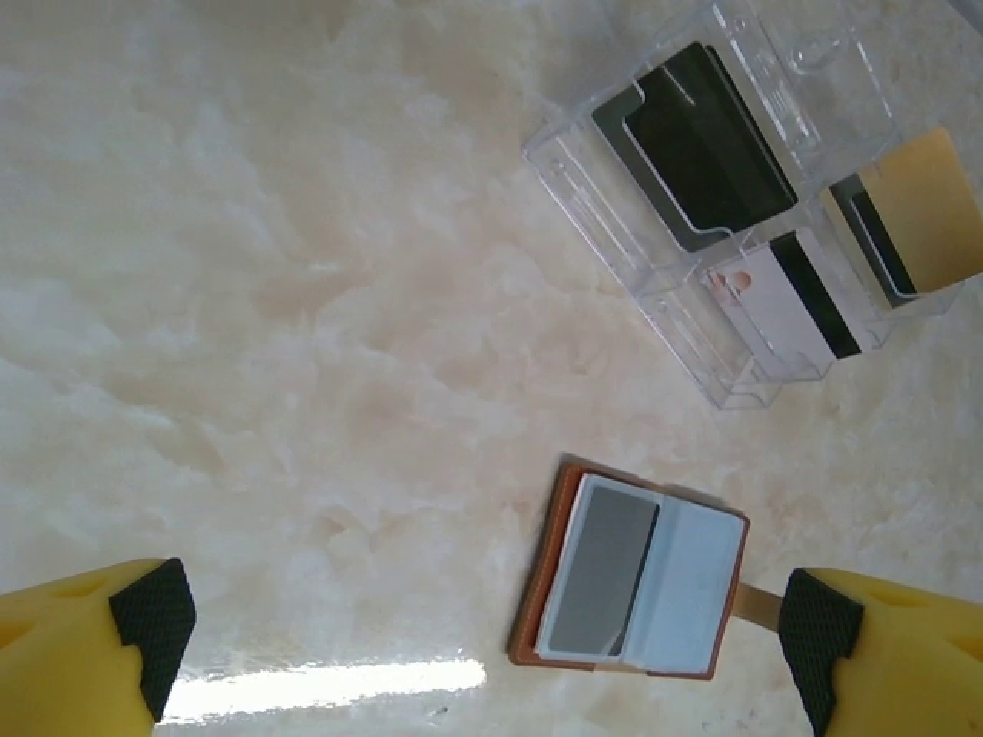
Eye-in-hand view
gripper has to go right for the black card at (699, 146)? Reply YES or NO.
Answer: YES
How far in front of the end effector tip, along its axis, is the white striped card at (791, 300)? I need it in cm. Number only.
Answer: 23.0
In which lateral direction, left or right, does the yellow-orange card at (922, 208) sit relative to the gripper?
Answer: right
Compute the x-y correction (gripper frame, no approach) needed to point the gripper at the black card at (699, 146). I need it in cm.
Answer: 9.6 to the right; 4.5 up
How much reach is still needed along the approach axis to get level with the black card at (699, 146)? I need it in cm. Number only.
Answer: 22.0
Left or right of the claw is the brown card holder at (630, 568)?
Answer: right
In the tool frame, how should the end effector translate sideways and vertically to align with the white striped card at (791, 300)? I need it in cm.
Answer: 15.9 to the right; 3.1 down
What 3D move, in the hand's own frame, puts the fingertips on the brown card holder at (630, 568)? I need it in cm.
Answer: 7.8 to the right; 16.6 down; 17.8 forward
